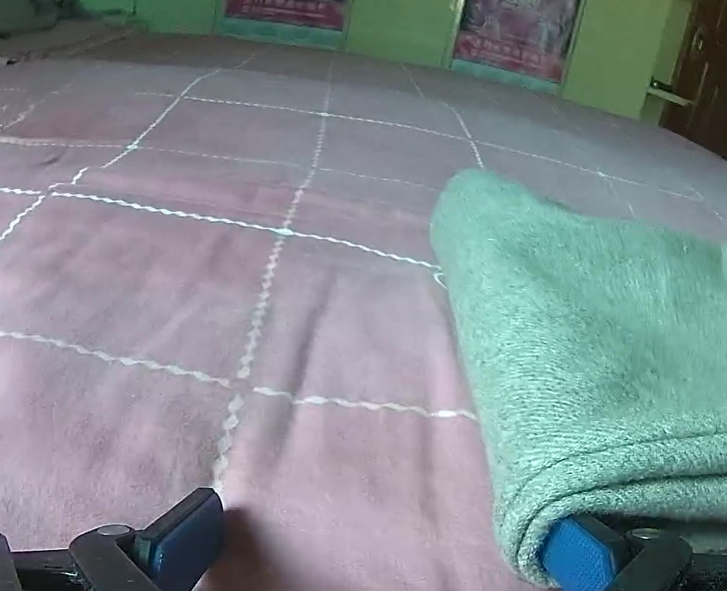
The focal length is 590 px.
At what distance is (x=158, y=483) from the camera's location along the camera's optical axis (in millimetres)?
135

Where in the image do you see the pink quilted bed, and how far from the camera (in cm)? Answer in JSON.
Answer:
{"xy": [128, 288], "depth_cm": 22.2}

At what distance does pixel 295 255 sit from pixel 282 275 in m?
0.024

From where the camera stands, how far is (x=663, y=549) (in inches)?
3.32

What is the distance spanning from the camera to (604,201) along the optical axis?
0.505 metres

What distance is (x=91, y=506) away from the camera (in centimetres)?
12.2

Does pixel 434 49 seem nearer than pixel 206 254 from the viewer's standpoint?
No

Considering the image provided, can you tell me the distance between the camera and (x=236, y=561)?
12.0cm

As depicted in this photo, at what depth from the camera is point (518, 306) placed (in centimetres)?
19.7

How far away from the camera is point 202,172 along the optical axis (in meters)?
0.372

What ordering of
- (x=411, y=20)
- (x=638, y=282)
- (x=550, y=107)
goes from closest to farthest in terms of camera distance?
(x=638, y=282), (x=550, y=107), (x=411, y=20)

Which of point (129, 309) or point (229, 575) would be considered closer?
point (229, 575)

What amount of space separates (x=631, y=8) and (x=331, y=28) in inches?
41.60

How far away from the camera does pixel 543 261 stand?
0.768 ft

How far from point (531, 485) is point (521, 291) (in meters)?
0.092

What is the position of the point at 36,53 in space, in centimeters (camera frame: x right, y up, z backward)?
(-51.5, 39.7, -77.8)

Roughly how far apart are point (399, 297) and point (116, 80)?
526 millimetres

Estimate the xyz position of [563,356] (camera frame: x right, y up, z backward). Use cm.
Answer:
(5.9, -1.7, -16.7)

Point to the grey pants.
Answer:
(680, 367)
